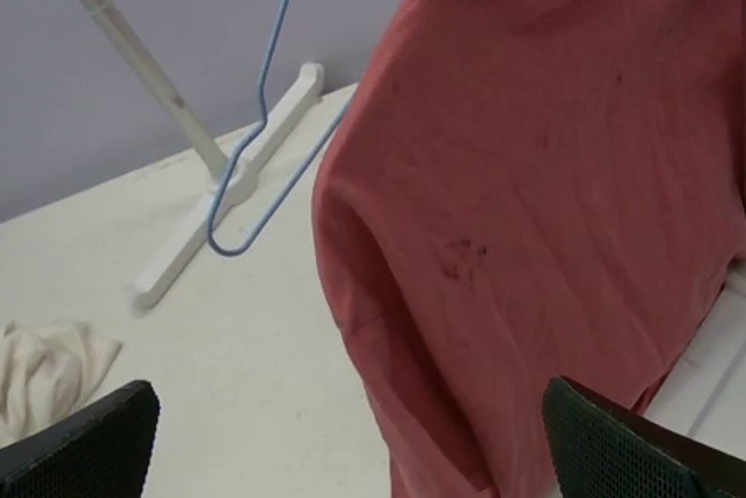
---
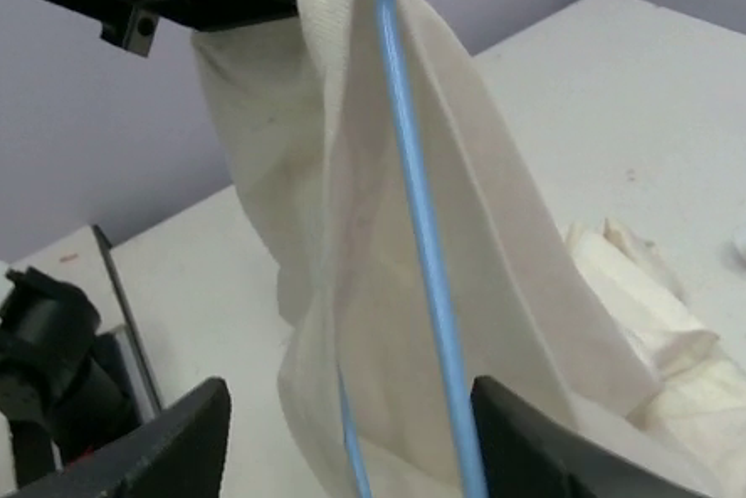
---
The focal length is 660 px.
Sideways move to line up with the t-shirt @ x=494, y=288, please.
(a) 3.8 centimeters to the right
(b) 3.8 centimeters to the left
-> (a)
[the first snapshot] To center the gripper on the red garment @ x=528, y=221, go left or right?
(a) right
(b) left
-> (a)
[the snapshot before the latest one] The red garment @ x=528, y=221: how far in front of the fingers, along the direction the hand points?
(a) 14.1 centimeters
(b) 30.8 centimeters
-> (a)
